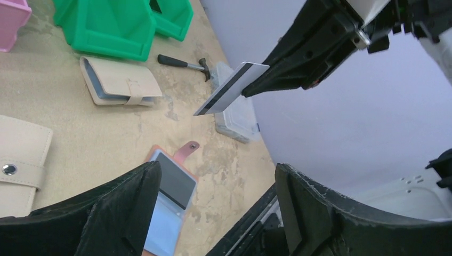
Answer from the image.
If sunlight bounced off a mirror at the beige wallet at pixel column 25, row 138 and landed on the thin card at pixel column 250, row 70, which way in the frame would the reflected light travel, right or left?
Options: right | left
Answer: right
Treated as a south-up map, would the thin card at pixel column 250, row 70 lie to the north of the beige wallet at pixel column 25, row 138?
Options: yes | no
Answer: no
Keeping the thin card at pixel column 250, row 70 visible while masking the beige wallet at pixel column 25, row 138, from which side of the image should a card slide in: left or right?
Options: left | right
Answer: left
Using the usual image convention with the origin at the top-left corner, which has a smaller row index: the beige wallet at pixel column 25, row 138 or the thin card at pixel column 250, row 70?
Options: the beige wallet | the thin card
Answer: the thin card
